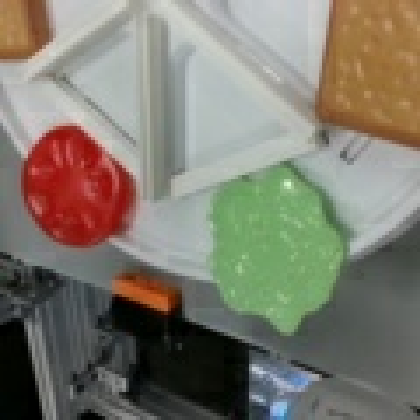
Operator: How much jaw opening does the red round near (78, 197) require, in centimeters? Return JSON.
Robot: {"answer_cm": 6.2}
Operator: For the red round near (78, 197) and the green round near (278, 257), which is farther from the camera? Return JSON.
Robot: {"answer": "red round"}
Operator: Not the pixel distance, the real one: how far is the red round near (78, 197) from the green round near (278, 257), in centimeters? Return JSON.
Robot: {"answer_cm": 11.8}
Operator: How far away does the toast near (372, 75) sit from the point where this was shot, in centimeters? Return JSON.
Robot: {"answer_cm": 17.6}
